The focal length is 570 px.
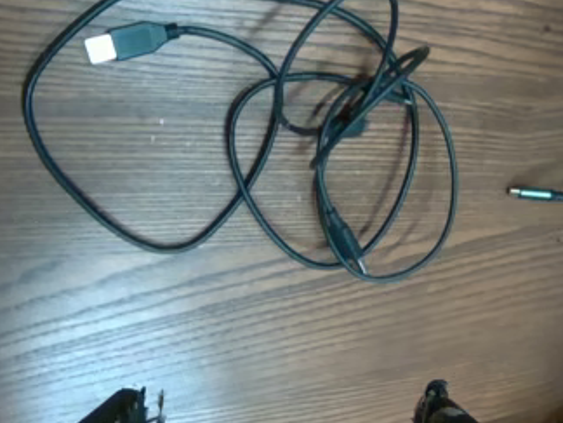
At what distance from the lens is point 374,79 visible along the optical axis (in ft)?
1.10

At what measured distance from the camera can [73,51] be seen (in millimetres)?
293

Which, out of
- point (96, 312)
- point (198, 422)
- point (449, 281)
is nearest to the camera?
point (96, 312)

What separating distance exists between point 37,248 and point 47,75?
0.314ft

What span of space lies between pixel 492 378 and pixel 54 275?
1.174ft

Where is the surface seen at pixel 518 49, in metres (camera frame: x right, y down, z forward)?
(0.159, -0.108, 0.375)

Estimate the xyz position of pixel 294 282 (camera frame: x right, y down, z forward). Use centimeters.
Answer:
(0.9, 4.8, 38.0)

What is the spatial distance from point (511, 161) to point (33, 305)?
33.2 centimetres

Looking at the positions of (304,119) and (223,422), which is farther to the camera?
(223,422)

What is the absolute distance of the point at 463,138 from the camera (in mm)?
384

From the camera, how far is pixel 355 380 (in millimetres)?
425

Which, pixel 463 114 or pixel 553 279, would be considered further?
pixel 553 279

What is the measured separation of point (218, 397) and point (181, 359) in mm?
43

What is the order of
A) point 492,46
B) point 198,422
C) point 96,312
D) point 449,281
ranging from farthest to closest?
point 449,281, point 198,422, point 492,46, point 96,312

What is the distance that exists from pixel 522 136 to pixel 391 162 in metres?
0.10

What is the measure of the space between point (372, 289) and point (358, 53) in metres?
0.16

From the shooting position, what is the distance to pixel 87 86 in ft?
0.99

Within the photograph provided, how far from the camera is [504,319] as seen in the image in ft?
1.49

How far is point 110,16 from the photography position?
11.52 inches

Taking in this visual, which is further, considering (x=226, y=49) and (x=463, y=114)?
(x=463, y=114)

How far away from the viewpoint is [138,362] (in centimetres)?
36.3

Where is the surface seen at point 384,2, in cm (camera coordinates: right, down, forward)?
(6.2, -12.4, 33.6)

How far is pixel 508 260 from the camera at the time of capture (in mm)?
434
